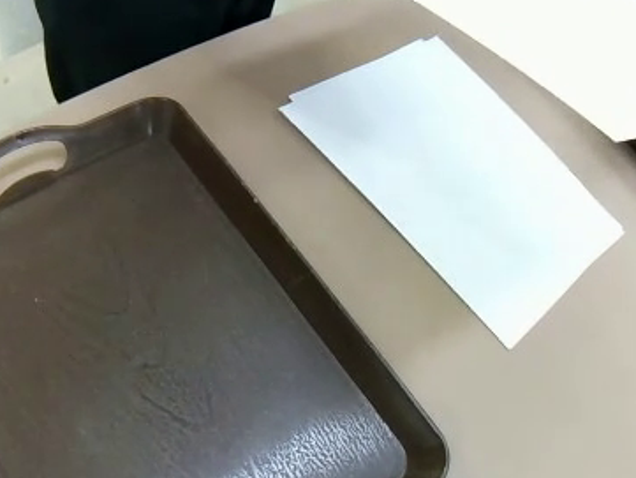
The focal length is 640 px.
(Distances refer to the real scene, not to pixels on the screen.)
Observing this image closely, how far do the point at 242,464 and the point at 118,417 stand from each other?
9.1 centimetres

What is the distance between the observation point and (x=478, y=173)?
59.9cm

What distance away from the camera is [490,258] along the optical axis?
551 millimetres

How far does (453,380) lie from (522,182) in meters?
0.229

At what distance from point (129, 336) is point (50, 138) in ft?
0.593

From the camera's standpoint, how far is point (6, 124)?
1584 mm

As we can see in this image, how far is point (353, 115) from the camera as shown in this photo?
600 mm

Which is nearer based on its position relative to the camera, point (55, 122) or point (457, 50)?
point (55, 122)

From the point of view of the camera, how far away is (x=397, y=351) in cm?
48.5

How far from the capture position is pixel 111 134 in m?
0.513

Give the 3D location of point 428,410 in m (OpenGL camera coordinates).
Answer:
(0.085, -0.128, -0.466)

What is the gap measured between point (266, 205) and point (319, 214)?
45 mm

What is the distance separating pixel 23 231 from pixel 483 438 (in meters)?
0.392

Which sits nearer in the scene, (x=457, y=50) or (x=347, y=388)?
(x=347, y=388)

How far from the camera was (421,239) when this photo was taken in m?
0.544

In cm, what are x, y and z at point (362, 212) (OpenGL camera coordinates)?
(3.8, 2.3, -54.4)

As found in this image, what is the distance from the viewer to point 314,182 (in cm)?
55.0

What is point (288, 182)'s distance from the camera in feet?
1.784

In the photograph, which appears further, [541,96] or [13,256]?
[541,96]

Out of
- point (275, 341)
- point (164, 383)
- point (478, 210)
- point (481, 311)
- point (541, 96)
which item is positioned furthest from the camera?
point (541, 96)

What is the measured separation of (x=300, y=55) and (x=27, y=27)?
1520mm

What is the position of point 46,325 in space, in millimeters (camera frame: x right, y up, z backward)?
(-196, -59, -429)

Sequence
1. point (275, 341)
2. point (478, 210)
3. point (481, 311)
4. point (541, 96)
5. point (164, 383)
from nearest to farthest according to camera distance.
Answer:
point (164, 383), point (275, 341), point (481, 311), point (478, 210), point (541, 96)
